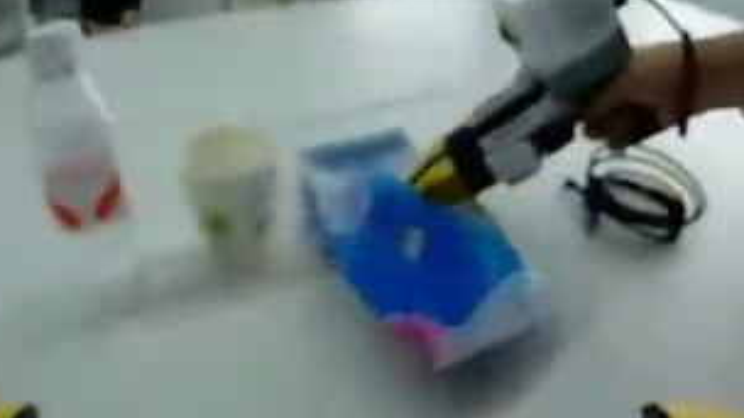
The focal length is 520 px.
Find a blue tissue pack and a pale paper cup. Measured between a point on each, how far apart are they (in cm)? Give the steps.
Blue tissue pack: pixel (439, 272), depth ~ 27.6 cm
Pale paper cup: pixel (231, 157), depth ~ 33.7 cm
Difference across the image ~ 14.1 cm
Depth difference = 33.7 - 27.6 = 6.1 cm
Distance = sqrt(difference across the image**2 + depth difference**2) = sqrt(14.1**2 + 6.1**2) = 15.4 cm
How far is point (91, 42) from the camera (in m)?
0.886
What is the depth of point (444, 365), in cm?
24.0
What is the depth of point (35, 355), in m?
0.263
